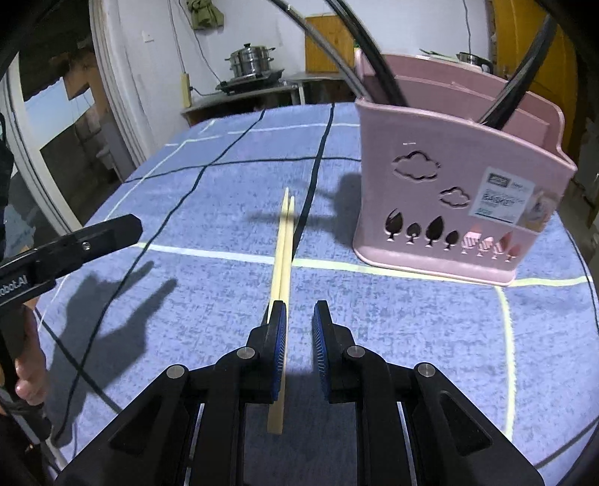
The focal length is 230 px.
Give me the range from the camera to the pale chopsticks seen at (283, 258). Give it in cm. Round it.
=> 17 cm.
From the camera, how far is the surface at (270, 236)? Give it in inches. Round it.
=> 8 in.
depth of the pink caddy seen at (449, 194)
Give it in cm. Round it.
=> 10 cm.
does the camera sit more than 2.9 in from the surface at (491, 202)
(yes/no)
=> Yes.
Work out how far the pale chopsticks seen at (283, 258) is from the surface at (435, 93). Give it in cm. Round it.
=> 16 cm.
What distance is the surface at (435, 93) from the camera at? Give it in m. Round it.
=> 0.10 m.
